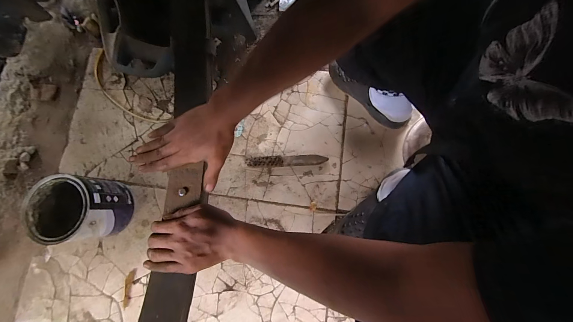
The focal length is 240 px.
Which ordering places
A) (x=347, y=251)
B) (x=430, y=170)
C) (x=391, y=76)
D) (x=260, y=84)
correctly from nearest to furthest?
1. (x=347, y=251)
2. (x=260, y=84)
3. (x=430, y=170)
4. (x=391, y=76)

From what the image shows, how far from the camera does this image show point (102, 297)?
2.000ft

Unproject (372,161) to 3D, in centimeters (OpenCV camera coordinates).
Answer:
(23.1, 0.3, 65.1)

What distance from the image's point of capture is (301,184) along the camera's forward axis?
0.657 meters

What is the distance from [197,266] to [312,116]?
0.479 meters

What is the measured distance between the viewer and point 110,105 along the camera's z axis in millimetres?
705

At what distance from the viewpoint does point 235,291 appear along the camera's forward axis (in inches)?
24.19

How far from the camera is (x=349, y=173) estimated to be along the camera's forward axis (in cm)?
65.0

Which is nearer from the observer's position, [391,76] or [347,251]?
[347,251]

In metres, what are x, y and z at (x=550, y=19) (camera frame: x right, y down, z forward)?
(0.211, -0.113, 0.193)

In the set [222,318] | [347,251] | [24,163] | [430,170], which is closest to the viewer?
[347,251]

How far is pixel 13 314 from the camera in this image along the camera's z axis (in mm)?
597

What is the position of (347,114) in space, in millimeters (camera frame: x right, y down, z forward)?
(172, -133, 687)

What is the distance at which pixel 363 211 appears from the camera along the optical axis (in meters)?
0.572

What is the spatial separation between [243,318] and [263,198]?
0.296 m

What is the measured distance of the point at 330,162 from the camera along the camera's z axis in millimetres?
662

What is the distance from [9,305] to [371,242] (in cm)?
89.3

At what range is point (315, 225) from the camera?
0.637 metres

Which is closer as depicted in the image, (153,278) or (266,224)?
(153,278)

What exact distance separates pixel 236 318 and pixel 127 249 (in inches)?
13.19

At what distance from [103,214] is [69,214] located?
14.6 centimetres

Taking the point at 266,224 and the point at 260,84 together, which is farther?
the point at 266,224

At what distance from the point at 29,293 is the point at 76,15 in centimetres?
79.4
